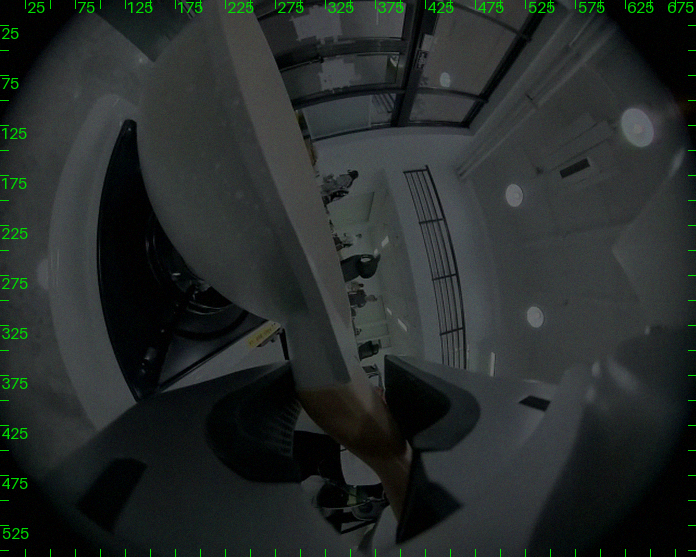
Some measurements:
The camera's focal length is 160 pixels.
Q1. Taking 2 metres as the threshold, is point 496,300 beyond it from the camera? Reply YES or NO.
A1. YES

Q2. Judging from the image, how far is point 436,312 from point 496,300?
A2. roughly 1.89 metres

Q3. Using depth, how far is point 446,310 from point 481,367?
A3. roughly 2.37 metres

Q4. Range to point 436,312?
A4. roughly 3.64 metres

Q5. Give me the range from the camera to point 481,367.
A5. roughly 3.66 metres

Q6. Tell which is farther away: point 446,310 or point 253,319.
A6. point 446,310

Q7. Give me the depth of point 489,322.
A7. roughly 3.59 metres

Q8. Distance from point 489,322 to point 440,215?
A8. roughly 3.22 metres

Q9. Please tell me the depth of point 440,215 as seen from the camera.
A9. roughly 3.60 metres

